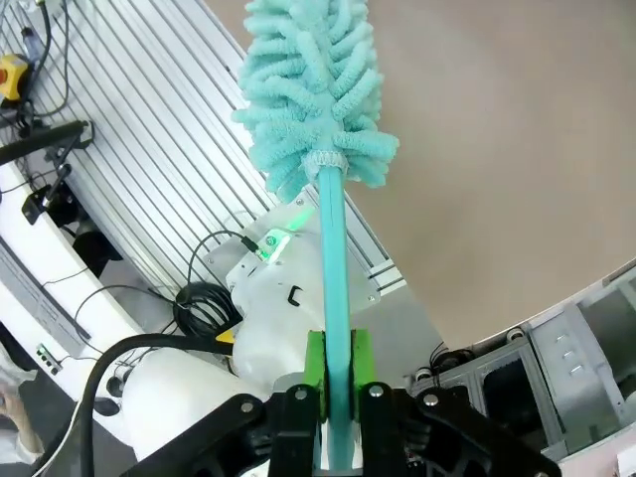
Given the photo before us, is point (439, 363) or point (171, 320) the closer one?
point (171, 320)

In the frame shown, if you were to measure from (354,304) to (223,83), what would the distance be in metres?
0.424

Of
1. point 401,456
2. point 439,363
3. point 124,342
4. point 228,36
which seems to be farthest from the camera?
point 439,363

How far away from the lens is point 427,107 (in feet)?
1.112

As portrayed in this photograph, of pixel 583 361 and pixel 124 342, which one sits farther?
pixel 583 361

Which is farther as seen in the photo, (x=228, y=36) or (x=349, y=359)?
(x=228, y=36)

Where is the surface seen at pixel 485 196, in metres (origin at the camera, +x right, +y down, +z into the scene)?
(0.192, -0.058, 0.372)

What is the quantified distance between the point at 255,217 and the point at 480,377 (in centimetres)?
129.0

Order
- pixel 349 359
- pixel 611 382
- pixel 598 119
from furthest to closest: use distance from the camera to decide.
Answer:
pixel 611 382, pixel 598 119, pixel 349 359

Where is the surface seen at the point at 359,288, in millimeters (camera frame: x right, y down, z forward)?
(74, 71, 607)

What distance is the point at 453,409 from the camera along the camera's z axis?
90 millimetres

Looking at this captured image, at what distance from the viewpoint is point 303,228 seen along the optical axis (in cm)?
57.5

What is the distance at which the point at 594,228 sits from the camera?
35.8 centimetres

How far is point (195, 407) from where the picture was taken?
0.846 ft

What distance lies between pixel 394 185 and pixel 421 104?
9.4 cm

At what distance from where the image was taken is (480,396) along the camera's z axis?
130.7 centimetres

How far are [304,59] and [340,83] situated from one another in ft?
0.061

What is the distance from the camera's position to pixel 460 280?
427 mm

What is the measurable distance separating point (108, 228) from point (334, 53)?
2.214ft

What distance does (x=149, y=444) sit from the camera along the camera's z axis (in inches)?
9.28

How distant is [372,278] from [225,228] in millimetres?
269

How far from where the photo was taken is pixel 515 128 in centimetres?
32.9

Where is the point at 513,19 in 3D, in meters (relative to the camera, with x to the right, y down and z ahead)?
(0.203, -0.235, 0.274)
